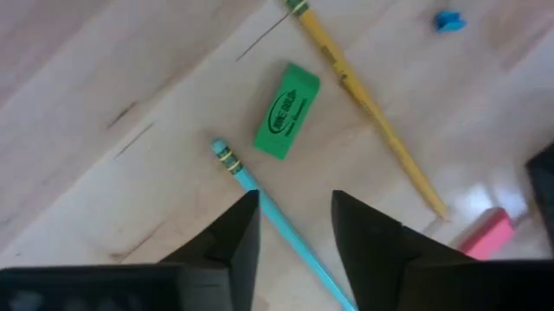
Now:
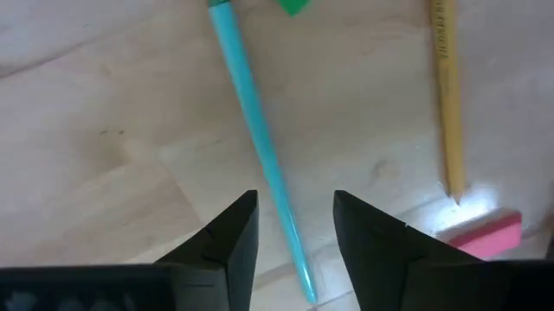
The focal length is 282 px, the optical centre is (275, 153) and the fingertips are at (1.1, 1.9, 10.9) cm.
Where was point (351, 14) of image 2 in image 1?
[319, 137]
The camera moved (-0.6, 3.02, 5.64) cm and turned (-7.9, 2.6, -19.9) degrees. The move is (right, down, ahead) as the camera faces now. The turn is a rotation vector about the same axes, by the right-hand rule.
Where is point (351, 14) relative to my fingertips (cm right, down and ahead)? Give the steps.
Same point in image 1: (319, 137)
Lens distortion: small
With the camera's turn undone = (319, 137) rotated by (7.9, -2.6, 19.9) degrees = (316, 112)
Disparity in y = 112 - 14 = 98 px
Pixels from centre = 112 - 153 = -41 px
Depth = (focal length * move down - pixels from centre * move ahead) / disparity = (282 * 3.02 - (-41) * 5.64) / 98 = (851.64 - (-231.24)) / 98 = 1082.88 / 98 = 11.0 cm
Right of the camera = (x - centre x) * depth / focal length = (351 - 275) * 11.0 / 282 = 3.0 cm
Down from the camera = (y - centre y) * depth / focal length = (14 - 153) * 11.0 / 282 = -5.4 cm
From the fingertips = (right, down, depth) - fingertips = (3.0, -5.4, 11.0) - (1.1, 1.9, 10.9) = (1.9, -7.3, 0.1) cm
If I closed now, would that point be between the fingertips? no
